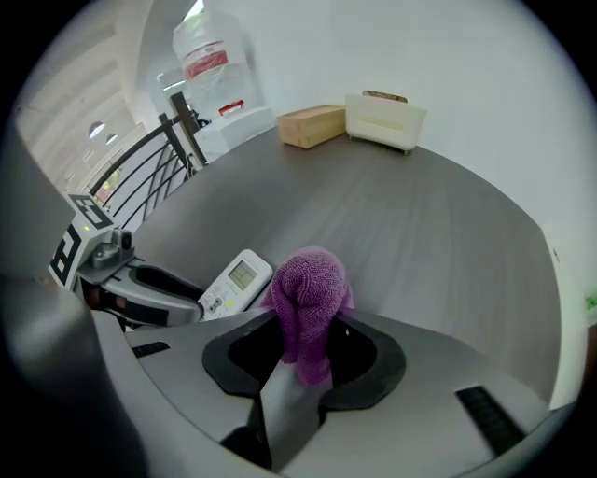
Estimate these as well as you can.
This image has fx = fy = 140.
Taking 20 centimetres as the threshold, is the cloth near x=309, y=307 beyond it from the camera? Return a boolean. False
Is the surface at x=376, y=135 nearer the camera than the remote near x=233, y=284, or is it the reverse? The remote near x=233, y=284
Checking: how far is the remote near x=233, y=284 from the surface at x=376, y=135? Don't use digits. Forty-five centimetres
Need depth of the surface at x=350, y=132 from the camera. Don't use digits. Thirty-four centimetres
